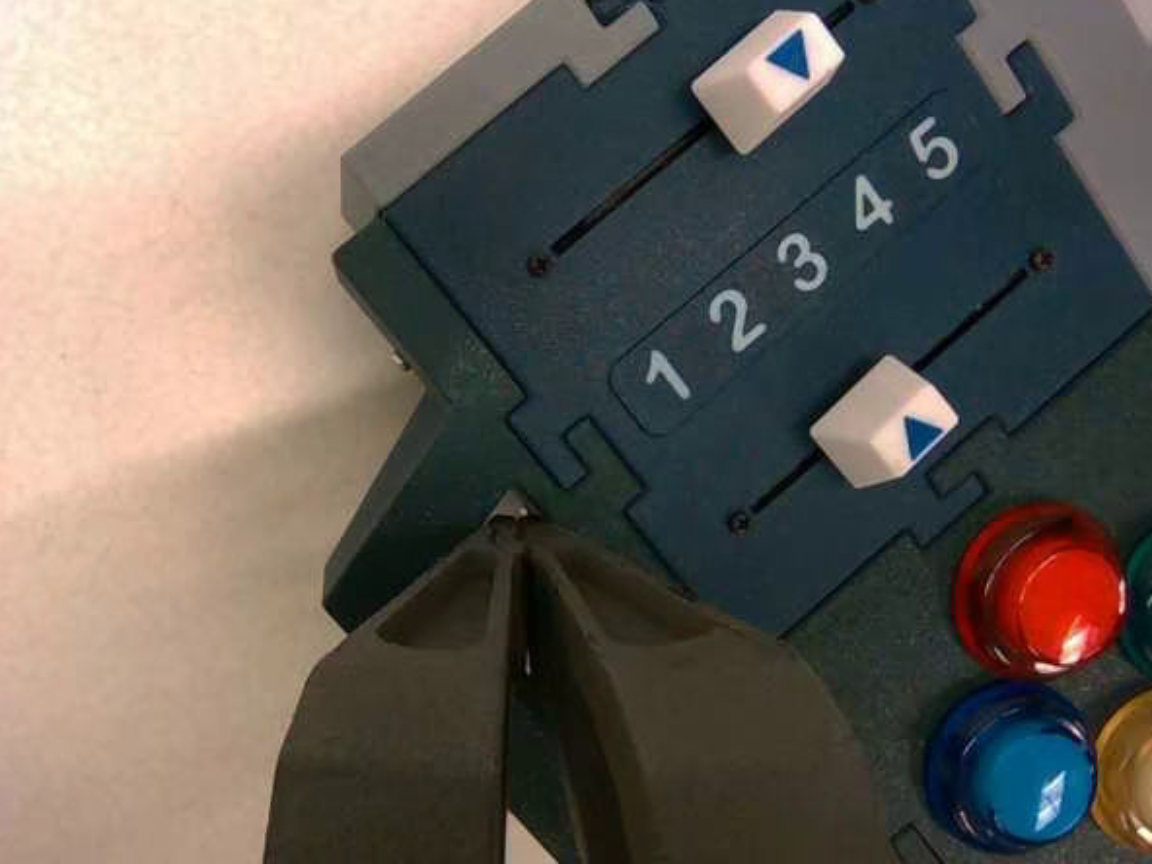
Estimate the top switch's real width, not how big it looks in the image. About 0.5 in.
